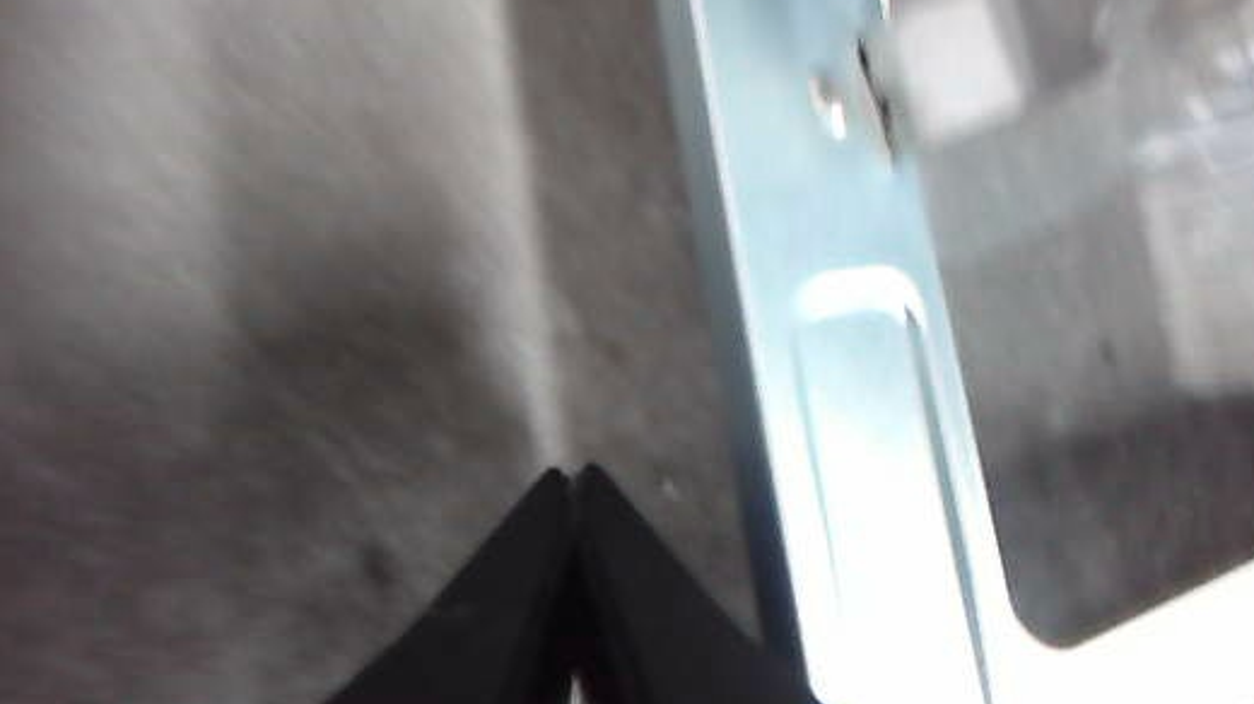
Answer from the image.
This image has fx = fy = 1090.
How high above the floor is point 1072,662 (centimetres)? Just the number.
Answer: 4.0
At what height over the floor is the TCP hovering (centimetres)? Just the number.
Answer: 1.9
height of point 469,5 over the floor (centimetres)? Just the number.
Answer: 0.0
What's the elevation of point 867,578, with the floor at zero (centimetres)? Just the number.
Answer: 4.3
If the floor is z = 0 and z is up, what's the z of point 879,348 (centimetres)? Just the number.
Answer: 4.4
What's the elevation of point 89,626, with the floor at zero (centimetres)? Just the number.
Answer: 0.0
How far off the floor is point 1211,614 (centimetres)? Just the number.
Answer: 4.0
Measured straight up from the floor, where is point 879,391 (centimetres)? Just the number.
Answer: 4.4
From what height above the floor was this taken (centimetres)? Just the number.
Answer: 12.6
